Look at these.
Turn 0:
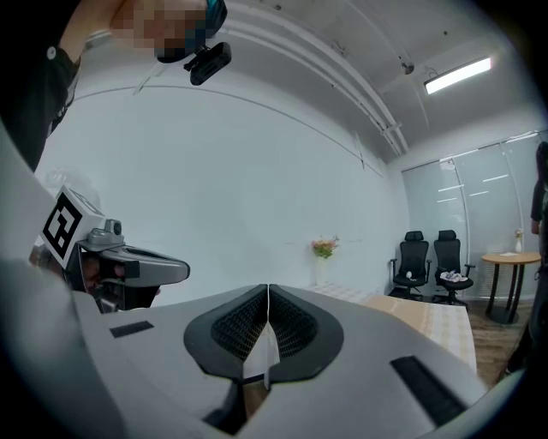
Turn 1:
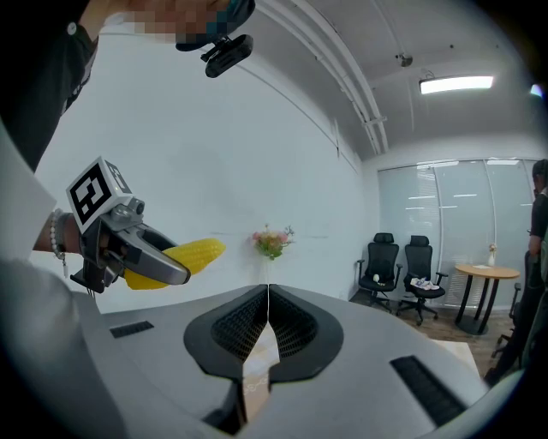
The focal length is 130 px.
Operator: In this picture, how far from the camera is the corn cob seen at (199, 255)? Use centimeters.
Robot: 15.5 cm.
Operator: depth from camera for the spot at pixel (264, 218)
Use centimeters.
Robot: 67.0 cm.
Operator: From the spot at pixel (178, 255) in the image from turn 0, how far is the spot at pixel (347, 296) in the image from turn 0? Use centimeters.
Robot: 94.0 cm.
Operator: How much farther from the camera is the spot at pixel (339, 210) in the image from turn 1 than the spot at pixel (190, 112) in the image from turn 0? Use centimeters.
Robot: 66.1 cm.
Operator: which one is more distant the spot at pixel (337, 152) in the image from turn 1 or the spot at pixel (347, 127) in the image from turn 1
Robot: The spot at pixel (347, 127) in the image from turn 1.
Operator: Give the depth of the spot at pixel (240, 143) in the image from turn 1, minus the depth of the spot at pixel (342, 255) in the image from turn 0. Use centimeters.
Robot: -46.3 cm.
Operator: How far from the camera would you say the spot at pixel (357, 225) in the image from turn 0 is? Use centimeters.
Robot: 120.0 cm.
